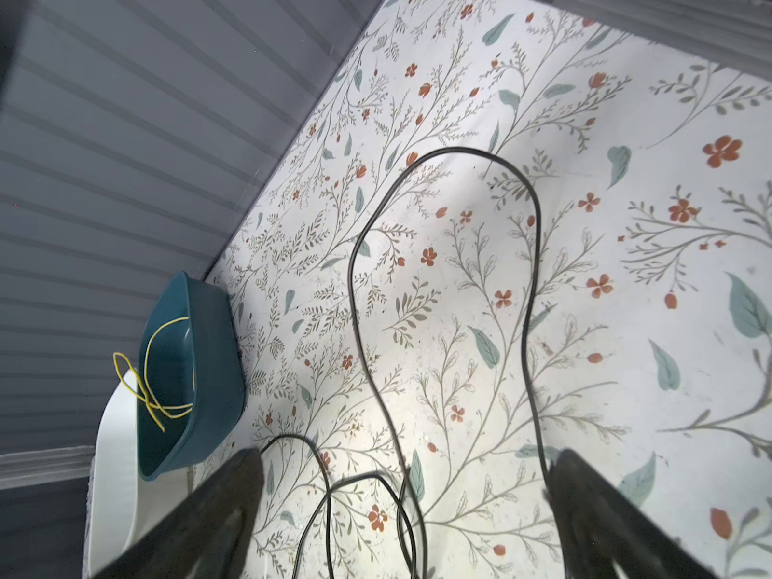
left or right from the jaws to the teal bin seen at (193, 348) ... Left
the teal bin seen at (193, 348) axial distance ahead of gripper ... 26 cm
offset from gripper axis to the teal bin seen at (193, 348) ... 25 cm to the left / 15 cm down
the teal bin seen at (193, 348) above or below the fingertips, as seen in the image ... Above
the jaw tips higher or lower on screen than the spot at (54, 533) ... Higher
